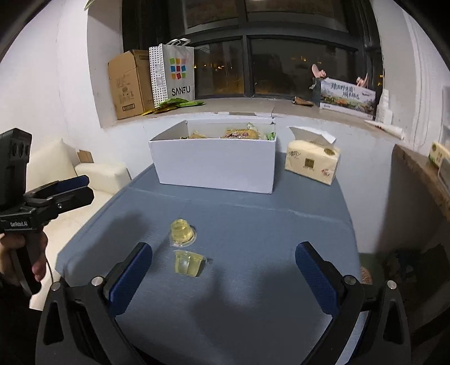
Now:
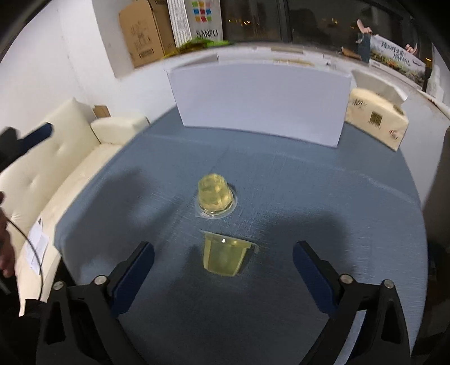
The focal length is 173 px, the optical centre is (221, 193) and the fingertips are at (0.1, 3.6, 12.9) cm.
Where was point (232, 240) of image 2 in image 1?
[192, 254]
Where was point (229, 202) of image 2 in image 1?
[191, 236]
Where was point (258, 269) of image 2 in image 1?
[209, 273]
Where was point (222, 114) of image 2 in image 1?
[187, 176]
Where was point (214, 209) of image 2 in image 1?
[182, 241]
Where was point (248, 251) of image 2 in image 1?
[202, 262]
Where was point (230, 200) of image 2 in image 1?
[192, 235]
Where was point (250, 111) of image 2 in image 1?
[206, 173]
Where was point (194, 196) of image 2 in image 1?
[168, 234]
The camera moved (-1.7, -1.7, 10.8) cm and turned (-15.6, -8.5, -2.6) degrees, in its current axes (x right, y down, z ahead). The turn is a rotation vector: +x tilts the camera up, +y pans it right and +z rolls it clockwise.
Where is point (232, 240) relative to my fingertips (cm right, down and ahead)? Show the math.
In image 1: (192, 254)
Lens distortion: too large to triangulate
Depth by eye ≈ 12.8 cm
Right of the camera = (x - centre x) · depth / focal length = (232 - 221) · 12.8 / 173 = 0.8 cm
Down from the camera = (y - centre y) · depth / focal length = (240 - 193) · 12.8 / 173 = 3.5 cm
Offset = (right, down, depth) - fingertips = (0.8, 3.5, 12.8) - (0.1, 3.6, 12.9) = (0.7, -0.1, -0.1) cm
Is that point where the fingertips would close? yes
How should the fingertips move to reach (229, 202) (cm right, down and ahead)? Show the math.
In image 1: (191, 236)
Lens distortion: too large to triangulate
Depth by eye ≈ 17.8 cm
Right of the camera = (x - centre x) · depth / focal length = (229 - 221) · 17.8 / 173 = 0.8 cm
Down from the camera = (y - centre y) · depth / focal length = (202 - 193) · 17.8 / 173 = 0.9 cm
Offset = (right, down, depth) - fingertips = (0.8, 0.9, 17.8) - (0.1, 3.6, 12.9) = (0.7, -2.7, 4.9) cm
Is that point where the fingertips would close? no
